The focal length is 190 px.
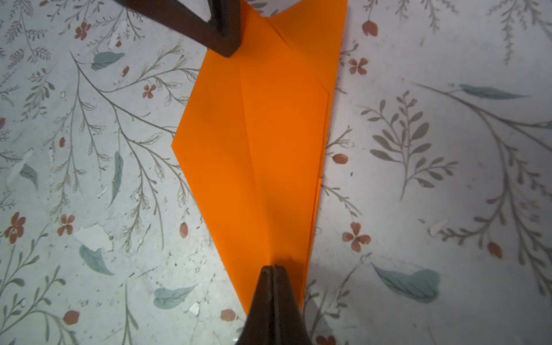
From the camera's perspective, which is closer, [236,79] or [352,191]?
[352,191]

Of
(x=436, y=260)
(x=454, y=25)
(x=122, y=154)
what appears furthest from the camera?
(x=122, y=154)

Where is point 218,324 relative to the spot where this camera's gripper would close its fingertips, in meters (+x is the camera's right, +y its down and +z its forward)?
(-0.028, 0.026, 0.005)

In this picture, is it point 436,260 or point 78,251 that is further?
point 78,251

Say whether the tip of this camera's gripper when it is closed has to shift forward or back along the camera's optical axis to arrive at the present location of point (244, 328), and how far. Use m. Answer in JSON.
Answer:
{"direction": "back", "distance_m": 0.034}

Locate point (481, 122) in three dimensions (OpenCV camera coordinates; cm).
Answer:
(10.5, -2.2, 9.7)

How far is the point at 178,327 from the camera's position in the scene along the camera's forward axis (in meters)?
0.103

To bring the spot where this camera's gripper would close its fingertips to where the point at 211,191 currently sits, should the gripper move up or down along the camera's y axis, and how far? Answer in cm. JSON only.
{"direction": "up", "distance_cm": 3.7}

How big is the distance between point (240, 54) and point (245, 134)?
0.056 m

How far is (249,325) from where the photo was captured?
0.199ft

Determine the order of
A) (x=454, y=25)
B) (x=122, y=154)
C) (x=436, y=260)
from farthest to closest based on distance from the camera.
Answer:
(x=122, y=154) → (x=454, y=25) → (x=436, y=260)

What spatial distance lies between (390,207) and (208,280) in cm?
10.3

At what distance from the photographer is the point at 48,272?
0.412ft

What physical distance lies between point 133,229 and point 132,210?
0.011 metres

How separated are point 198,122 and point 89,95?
0.349 ft

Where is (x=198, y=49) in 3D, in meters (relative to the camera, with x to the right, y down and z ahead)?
(-0.057, -0.083, 0.144)

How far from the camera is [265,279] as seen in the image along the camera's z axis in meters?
0.082

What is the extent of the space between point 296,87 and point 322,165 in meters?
0.048

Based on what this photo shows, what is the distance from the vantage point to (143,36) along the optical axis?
6.28 inches

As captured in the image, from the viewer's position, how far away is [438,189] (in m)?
0.094

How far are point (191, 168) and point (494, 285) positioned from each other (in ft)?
0.524

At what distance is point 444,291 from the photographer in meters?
0.085

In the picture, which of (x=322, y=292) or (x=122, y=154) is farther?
(x=122, y=154)

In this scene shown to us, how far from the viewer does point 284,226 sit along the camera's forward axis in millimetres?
103

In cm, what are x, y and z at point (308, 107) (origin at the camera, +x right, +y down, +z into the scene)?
(2.0, -3.3, 11.4)

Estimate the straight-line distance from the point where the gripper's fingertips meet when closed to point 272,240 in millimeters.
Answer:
17

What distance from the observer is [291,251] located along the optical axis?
99 millimetres
